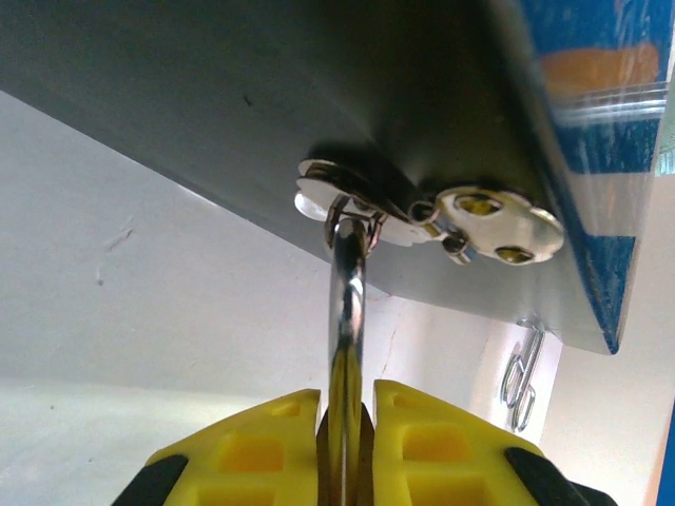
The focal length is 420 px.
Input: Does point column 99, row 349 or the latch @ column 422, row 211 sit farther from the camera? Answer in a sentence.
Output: Between point column 99, row 349 and the latch @ column 422, row 211, the object deeper in the scene is point column 99, row 349.
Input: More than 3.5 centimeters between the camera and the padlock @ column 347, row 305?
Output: yep
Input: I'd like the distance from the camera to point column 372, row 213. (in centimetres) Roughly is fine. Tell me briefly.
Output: The depth of point column 372, row 213 is 7 centimeters.
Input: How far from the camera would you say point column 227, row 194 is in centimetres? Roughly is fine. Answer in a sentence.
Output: Along the camera's viewing axis, point column 227, row 194 is 10 centimeters out.
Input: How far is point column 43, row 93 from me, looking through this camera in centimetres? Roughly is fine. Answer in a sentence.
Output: The distance from the camera to point column 43, row 93 is 7 centimeters.
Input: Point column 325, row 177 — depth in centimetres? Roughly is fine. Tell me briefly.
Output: Point column 325, row 177 sits 7 centimeters from the camera.
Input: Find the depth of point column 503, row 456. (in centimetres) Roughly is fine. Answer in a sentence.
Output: The range from the camera to point column 503, row 456 is 6 centimeters.
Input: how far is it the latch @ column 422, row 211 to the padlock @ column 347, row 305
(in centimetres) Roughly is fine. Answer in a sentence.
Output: The latch @ column 422, row 211 and the padlock @ column 347, row 305 are 2 centimeters apart.
